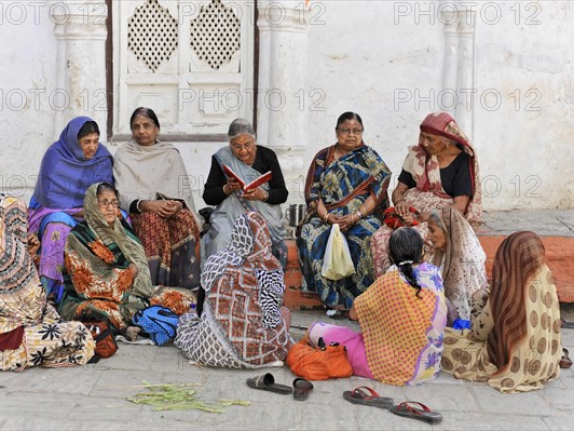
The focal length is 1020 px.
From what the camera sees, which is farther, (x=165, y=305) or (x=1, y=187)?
(x=1, y=187)

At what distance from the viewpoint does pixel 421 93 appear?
8394mm

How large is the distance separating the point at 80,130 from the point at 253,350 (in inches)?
82.6

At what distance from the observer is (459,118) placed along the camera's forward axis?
27.3ft

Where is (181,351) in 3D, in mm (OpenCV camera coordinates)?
(-627, 810, 6053)

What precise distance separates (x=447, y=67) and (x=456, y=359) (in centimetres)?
335

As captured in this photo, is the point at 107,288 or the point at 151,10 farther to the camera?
the point at 151,10

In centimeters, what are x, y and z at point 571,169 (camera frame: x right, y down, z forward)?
(240, -39, 859)

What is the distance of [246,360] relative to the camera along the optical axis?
5.69 m

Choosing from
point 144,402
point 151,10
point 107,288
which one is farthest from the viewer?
point 151,10

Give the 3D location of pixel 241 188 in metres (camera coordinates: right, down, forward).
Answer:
(-0.31, -0.18, 6.89)

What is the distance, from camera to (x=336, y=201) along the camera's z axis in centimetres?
702

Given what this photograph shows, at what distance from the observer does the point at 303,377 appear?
564 centimetres

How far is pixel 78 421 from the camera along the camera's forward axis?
4.96 m

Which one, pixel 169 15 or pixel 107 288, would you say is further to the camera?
pixel 169 15

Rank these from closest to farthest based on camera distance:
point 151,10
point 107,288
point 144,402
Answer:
1. point 144,402
2. point 107,288
3. point 151,10

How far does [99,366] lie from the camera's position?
18.9ft

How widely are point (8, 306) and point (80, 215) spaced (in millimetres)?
1225

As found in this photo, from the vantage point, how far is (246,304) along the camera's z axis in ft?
18.7

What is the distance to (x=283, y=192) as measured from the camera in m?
7.08

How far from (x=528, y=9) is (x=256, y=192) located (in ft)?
9.96

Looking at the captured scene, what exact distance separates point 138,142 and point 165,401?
8.15 feet

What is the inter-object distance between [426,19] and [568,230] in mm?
2105
